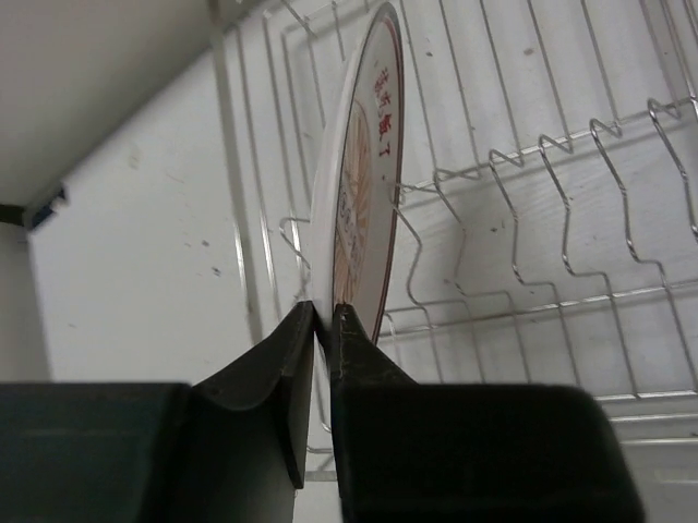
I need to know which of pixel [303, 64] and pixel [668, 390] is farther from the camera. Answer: pixel [303, 64]
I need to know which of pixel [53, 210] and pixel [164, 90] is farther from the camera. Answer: pixel [53, 210]
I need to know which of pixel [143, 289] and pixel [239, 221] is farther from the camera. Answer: pixel [143, 289]
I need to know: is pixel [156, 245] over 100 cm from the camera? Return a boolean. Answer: false
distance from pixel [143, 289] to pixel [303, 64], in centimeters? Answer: 32.6 cm
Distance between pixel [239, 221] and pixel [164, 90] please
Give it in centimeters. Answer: 21.9 cm
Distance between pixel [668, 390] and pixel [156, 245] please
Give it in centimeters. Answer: 51.2 cm
